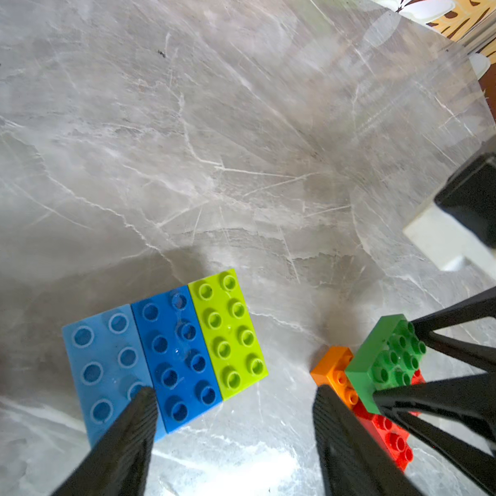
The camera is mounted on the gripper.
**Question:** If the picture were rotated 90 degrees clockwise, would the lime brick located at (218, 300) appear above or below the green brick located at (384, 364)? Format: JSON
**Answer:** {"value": "above"}

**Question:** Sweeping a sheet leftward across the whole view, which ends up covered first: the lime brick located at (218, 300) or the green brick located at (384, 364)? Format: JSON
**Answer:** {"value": "the green brick"}

